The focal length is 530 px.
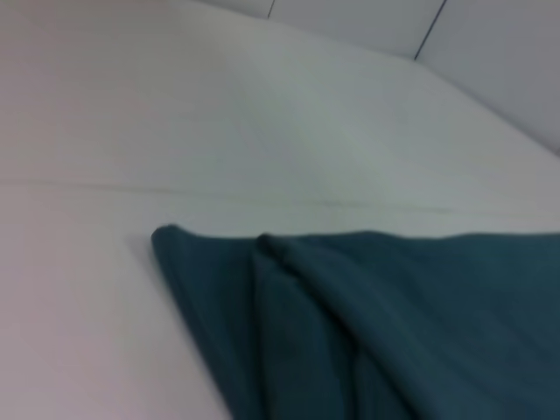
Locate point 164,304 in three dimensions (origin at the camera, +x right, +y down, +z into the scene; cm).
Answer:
(-5.7, 4.7, 27.7)

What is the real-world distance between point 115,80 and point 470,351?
37.6 centimetres

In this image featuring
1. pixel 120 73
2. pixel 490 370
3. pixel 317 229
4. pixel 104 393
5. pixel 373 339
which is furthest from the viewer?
pixel 120 73

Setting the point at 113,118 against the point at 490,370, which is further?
the point at 113,118

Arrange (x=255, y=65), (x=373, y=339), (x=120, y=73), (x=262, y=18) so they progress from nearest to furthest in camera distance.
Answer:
(x=373, y=339), (x=120, y=73), (x=255, y=65), (x=262, y=18)

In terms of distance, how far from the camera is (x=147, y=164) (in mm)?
388

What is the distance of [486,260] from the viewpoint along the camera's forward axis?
1.484 feet

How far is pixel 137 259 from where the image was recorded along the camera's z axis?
298mm

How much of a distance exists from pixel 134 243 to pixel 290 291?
9.9 cm

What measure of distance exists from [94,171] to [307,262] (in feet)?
0.53

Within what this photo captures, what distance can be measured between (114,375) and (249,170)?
0.24 metres

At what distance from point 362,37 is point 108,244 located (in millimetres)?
895

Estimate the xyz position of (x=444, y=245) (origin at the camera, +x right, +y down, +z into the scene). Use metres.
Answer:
(0.141, 0.026, 0.446)

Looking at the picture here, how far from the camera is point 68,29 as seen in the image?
562 mm

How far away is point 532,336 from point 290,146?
263mm

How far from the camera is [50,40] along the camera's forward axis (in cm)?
51.8

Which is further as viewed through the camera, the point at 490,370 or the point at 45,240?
the point at 490,370

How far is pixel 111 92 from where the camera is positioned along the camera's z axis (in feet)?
1.54

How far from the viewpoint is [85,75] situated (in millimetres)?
479

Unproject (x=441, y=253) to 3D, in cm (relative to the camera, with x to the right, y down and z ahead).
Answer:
(13.4, 3.2, 43.1)

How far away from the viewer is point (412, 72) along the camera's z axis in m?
1.05

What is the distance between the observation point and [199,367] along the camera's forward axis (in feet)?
0.82
